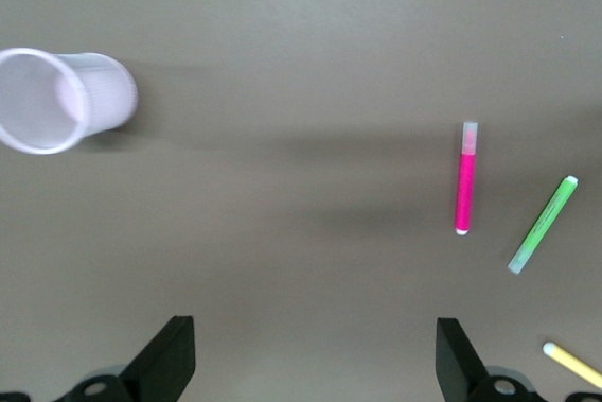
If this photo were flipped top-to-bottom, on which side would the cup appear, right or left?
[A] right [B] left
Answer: [B] left
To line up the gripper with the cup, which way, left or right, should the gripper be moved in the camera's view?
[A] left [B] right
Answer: [A] left
